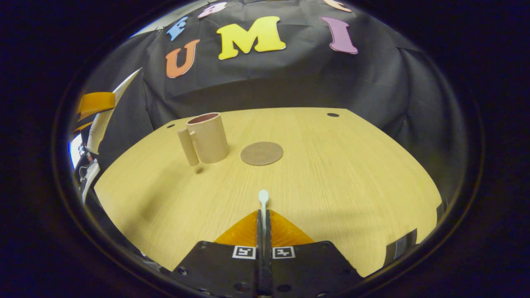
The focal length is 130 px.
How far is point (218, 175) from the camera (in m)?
0.208
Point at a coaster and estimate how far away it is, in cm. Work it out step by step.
Position in the image: (261, 153)
Opposite edges: (241, 153), (283, 153)
Apparent size = 283 − 241 = 42 px
True size ≈ 8.4 cm
Distance from the camera = focal length × true size ÷ apparent size = 130 × 8.4 ÷ 42 = 26.0 cm
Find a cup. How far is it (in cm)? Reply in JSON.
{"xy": [209, 138], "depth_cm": 21.8}
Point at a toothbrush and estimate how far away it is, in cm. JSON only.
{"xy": [263, 211], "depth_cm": 13.1}
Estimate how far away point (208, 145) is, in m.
0.224
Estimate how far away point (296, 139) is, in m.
0.298
